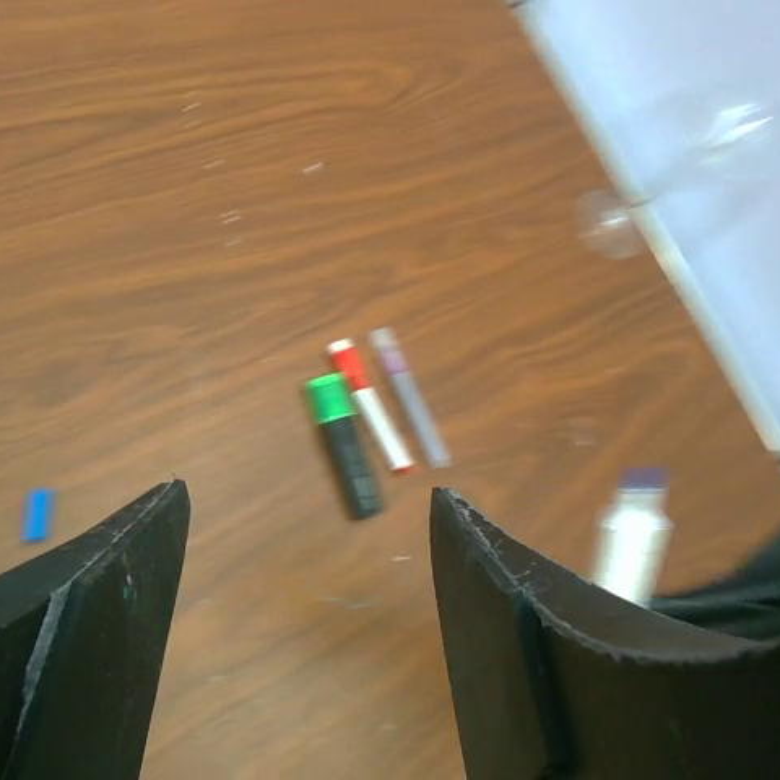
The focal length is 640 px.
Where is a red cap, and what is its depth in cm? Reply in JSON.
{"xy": [343, 353], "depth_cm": 48.3}
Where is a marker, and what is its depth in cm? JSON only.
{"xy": [329, 397], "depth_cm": 46.2}
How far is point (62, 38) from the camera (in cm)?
49.2
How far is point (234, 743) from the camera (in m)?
0.386
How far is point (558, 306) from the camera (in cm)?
59.8
